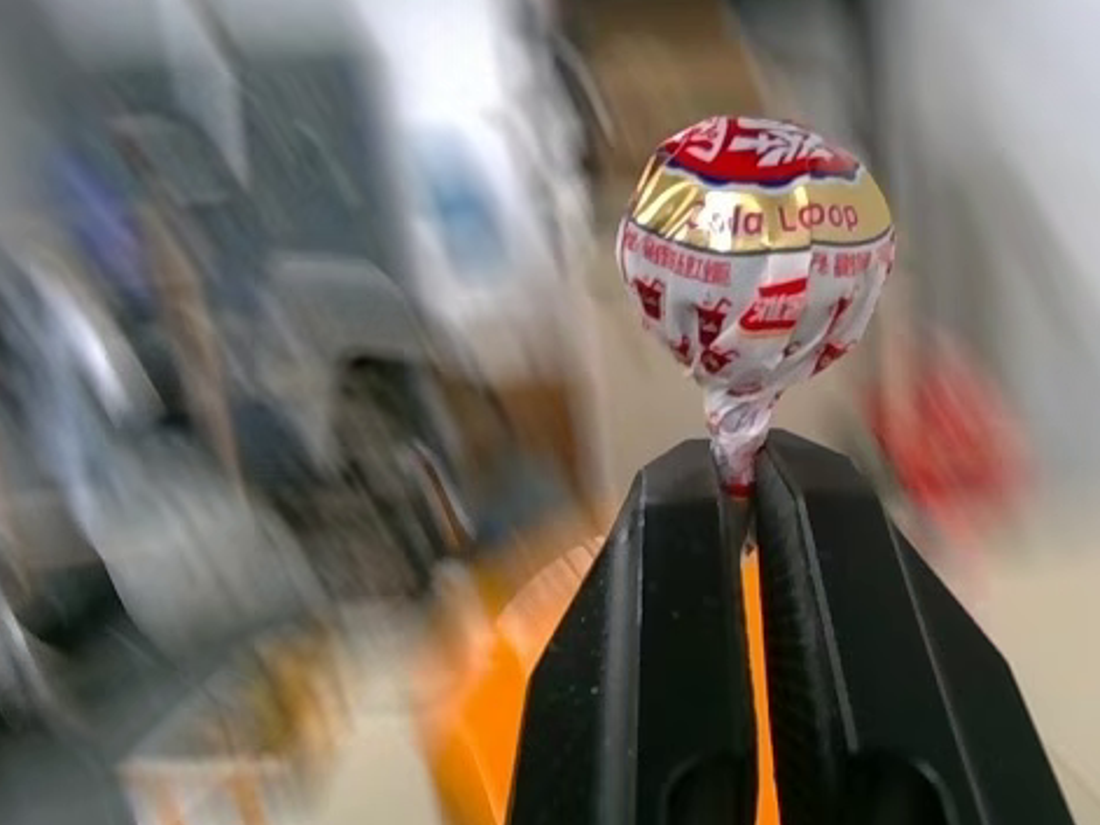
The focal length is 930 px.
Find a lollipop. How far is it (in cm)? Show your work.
Position in the image: (755, 248)
Edges: (632, 199), (839, 359)
Apparent size = √((839 - 632)² + (359 - 199)²) = 262 px
Physical size ≈ 2.7 cm
Distance from the camera = focal length × physical size / apparent size = 930 × 2.7 / 262 = 9.6 cm
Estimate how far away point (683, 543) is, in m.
0.07
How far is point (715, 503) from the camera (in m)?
0.08
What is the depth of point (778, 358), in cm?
9.2
